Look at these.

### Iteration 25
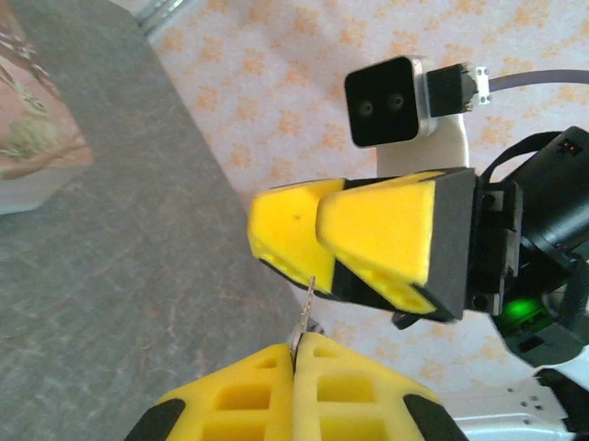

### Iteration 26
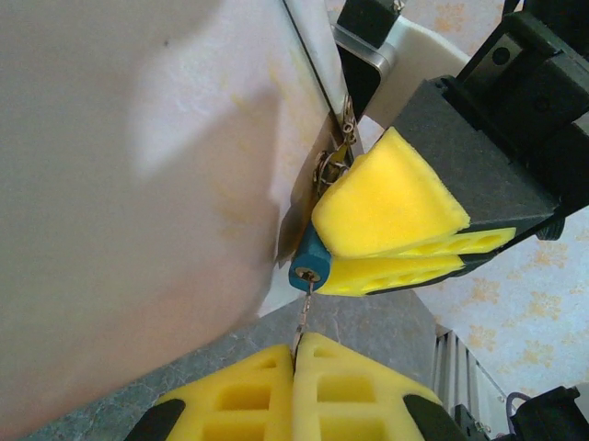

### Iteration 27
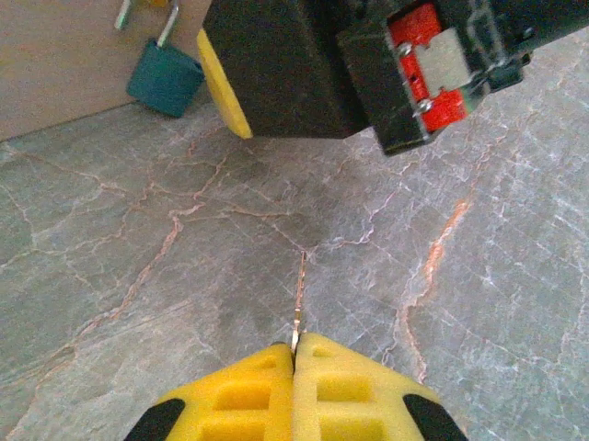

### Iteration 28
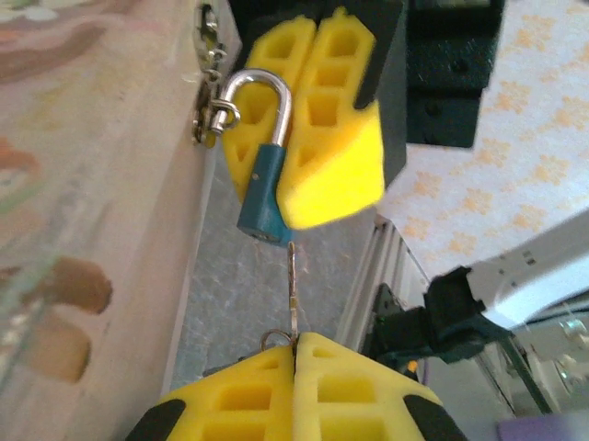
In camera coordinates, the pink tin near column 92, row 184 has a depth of 60 millimetres.
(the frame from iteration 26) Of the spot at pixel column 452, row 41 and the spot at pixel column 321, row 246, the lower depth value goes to the spot at pixel column 321, row 246.
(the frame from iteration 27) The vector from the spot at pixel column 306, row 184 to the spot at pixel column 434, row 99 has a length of 97 millimetres.
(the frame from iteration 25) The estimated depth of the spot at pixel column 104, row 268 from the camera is 378 millimetres.
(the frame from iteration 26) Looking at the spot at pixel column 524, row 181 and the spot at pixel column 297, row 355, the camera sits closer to the spot at pixel column 297, row 355.
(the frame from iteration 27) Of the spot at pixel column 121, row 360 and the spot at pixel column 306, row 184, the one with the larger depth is the spot at pixel column 306, row 184.
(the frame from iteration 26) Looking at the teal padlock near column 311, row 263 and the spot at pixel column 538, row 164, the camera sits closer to the teal padlock near column 311, row 263.
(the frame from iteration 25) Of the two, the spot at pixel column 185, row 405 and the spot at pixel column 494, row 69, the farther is the spot at pixel column 494, row 69.
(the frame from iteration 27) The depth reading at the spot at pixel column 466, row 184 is 183 millimetres.
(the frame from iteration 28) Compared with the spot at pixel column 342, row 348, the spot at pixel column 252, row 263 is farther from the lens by 264 millimetres.
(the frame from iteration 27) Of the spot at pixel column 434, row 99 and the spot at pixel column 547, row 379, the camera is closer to the spot at pixel column 434, row 99.
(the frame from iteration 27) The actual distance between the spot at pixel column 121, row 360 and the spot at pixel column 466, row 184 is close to 171 millimetres.
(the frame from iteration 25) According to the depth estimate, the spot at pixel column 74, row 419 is 286 millimetres from the camera.
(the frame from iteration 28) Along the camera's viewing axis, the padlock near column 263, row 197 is 96 millimetres out.
